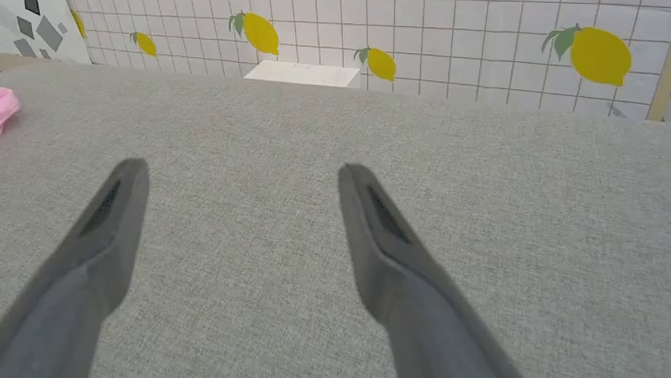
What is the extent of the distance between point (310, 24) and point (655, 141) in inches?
26.70

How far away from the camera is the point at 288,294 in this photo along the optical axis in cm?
23.5

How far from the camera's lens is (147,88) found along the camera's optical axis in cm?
43.9

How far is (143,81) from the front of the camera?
1.495 feet

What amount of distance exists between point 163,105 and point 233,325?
247 millimetres

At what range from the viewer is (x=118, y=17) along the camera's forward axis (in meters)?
1.06

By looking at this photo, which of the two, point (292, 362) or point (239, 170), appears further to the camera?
point (239, 170)

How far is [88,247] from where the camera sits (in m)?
0.08

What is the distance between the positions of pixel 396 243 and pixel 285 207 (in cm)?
19.5

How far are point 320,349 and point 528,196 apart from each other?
0.15m

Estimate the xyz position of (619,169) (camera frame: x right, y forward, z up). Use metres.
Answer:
(0.159, 0.313, 0.013)

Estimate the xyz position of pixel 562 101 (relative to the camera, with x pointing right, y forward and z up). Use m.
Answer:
(0.353, 0.842, 0.143)

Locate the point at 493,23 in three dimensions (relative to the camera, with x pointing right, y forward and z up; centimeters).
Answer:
(24.6, 80.2, 26.2)

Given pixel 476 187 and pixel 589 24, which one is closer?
pixel 476 187

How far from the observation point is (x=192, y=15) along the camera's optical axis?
38.82 inches

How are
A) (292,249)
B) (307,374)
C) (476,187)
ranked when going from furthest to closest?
(476,187) > (292,249) > (307,374)

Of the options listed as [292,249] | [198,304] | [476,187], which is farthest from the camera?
[476,187]

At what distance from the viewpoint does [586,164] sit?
1.038 feet

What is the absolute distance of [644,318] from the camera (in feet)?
0.75

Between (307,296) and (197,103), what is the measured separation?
23.4 centimetres

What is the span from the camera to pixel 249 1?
918mm

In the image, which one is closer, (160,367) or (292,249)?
(160,367)
